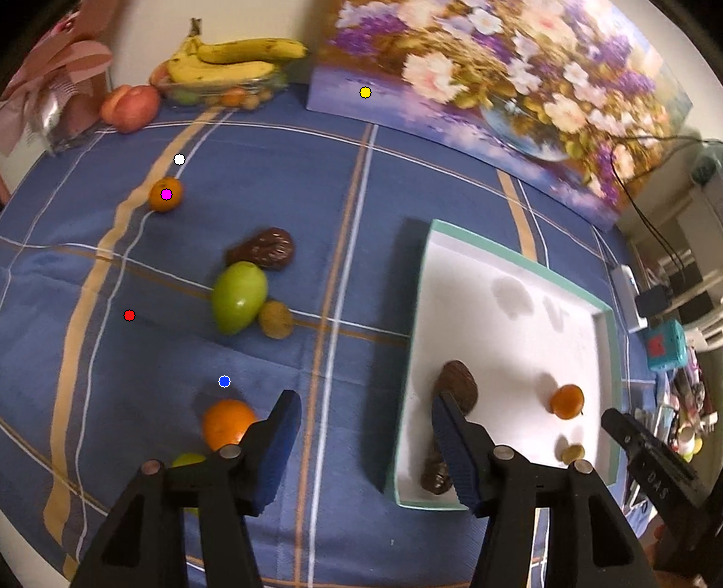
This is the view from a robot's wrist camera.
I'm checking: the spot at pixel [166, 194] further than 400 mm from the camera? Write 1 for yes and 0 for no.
0

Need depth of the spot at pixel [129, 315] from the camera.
Around 172 mm.

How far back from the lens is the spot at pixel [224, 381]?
About 174 mm from the camera.

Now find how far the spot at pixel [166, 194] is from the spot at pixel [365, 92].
Looks like 270 mm.

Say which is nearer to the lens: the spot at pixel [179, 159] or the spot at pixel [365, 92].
The spot at pixel [179, 159], I think.

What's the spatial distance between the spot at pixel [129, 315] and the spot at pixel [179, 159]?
It's about 185 mm.

